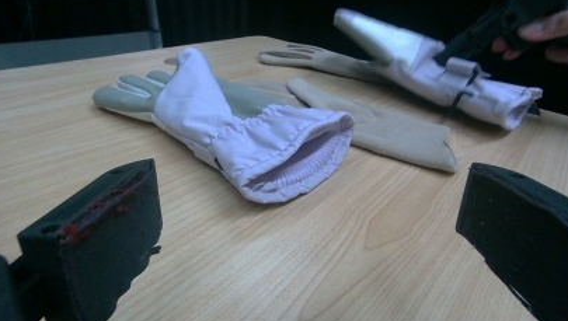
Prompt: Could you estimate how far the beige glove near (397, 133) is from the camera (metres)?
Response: About 0.283 m.

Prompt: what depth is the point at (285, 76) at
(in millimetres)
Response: About 428 mm.

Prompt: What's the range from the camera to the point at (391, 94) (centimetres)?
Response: 39.0 cm or so.

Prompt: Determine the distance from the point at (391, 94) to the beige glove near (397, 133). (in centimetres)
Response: Roughly 12.7 cm in a straight line.

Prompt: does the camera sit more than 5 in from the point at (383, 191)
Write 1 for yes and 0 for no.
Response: 1

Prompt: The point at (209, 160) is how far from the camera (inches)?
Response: It's 8.5 in away.

